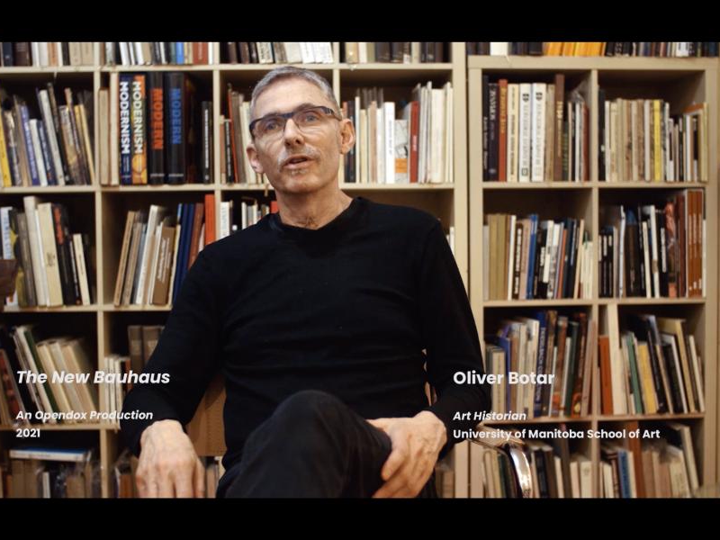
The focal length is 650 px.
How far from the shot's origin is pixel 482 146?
1.82 meters

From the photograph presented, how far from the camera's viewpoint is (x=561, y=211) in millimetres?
2015

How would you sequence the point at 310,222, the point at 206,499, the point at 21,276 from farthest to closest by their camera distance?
the point at 21,276 → the point at 310,222 → the point at 206,499

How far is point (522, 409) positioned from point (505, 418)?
8 cm

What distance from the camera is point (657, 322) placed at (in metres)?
1.92

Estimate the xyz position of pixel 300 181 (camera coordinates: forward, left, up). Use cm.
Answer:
(131, 12, 18)

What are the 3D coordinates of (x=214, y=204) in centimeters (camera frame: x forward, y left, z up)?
(179, 40, 18)

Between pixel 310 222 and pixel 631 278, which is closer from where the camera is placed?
pixel 310 222

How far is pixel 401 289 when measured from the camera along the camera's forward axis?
4.27 ft

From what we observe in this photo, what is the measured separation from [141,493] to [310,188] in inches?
25.4

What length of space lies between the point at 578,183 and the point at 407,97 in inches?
22.3

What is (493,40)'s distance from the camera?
64.3 inches

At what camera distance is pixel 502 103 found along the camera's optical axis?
5.97ft

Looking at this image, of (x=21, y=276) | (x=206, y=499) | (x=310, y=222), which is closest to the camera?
(x=206, y=499)

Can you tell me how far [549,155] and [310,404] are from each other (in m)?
1.19

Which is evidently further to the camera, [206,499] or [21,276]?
[21,276]

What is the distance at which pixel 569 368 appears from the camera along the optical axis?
1.84m

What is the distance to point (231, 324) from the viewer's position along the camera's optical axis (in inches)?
51.7

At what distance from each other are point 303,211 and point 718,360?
4.30 ft

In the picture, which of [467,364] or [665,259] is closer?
[467,364]

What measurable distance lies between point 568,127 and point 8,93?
5.21 feet

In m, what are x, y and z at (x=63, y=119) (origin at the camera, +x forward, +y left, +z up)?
(1.77, 0.81, 0.41)

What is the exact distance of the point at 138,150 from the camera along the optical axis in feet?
5.78
